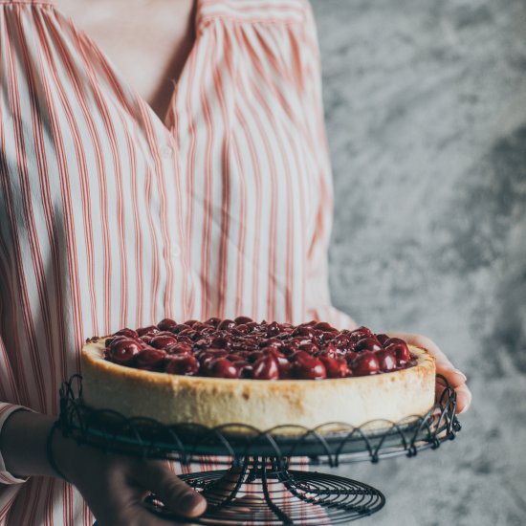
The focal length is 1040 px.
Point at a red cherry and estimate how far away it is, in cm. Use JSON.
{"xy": [307, 366], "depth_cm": 67.5}
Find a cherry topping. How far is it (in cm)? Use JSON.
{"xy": [255, 350], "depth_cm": 71.6}
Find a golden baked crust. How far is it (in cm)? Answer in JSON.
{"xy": [257, 395], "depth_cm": 65.5}
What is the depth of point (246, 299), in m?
0.984
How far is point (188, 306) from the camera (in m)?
0.960
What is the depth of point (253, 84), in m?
1.030
